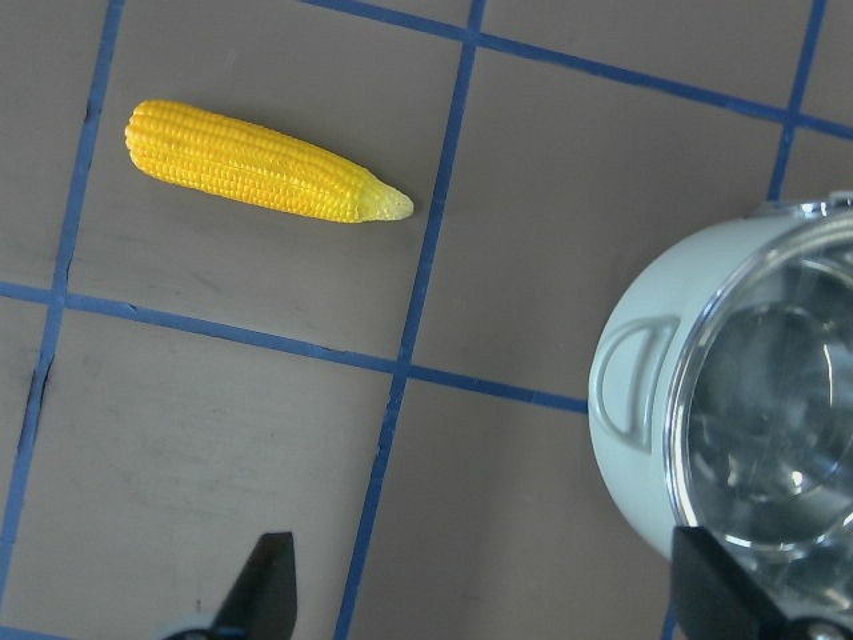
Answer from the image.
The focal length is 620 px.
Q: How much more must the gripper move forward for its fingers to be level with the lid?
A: Approx. 10.2 inches.
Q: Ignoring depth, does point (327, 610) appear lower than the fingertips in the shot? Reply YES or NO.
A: YES.
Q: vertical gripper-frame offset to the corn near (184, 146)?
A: Should be 5.6 inches up.
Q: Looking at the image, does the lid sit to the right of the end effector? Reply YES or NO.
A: YES.
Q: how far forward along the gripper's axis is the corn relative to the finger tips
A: Approximately 9.2 inches.
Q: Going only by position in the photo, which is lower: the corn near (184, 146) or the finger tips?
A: In the photo, the finger tips appear lower than the corn near (184, 146).
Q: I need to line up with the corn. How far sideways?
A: Around 6.4 inches left.
